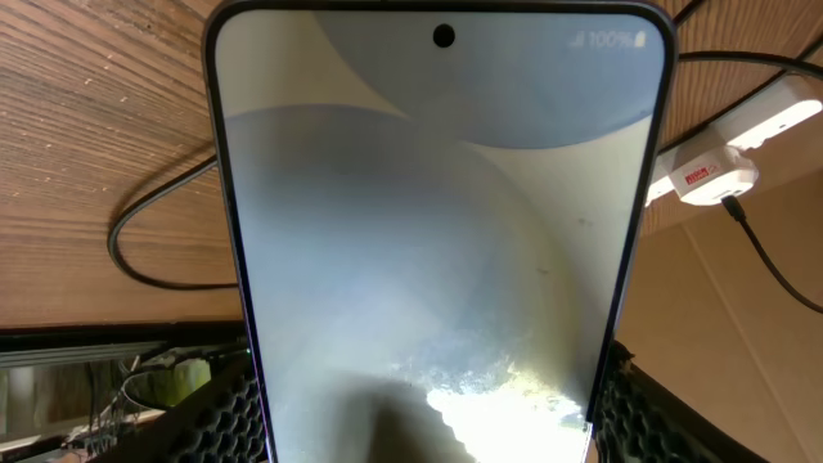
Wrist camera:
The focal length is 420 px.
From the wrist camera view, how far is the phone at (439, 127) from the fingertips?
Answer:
About 2.3 in from the phone at (439, 127).
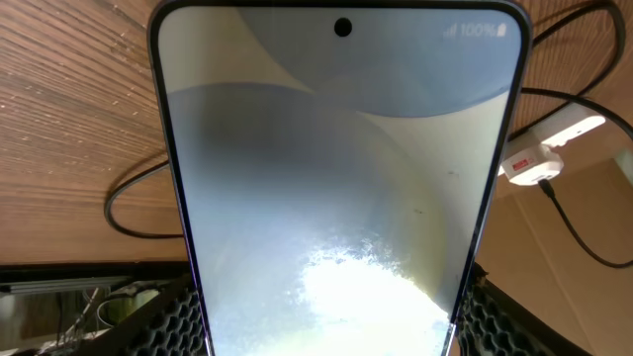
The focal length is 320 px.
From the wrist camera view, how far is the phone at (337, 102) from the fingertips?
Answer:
About 2.2 in from the phone at (337, 102).
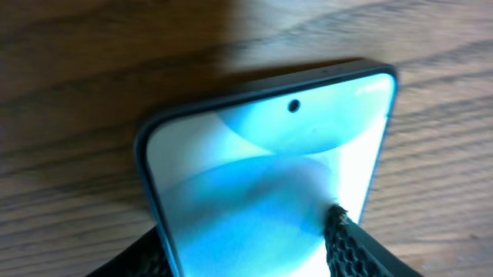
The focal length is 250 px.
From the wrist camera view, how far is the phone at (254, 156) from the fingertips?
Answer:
About 1.4 in from the phone at (254, 156).
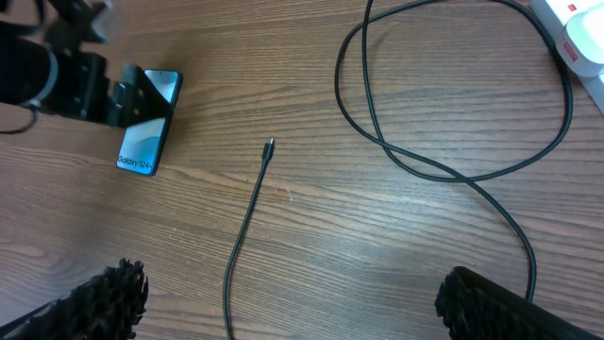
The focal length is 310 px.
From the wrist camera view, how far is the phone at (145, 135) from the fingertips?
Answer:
About 16.7 in from the phone at (145, 135).
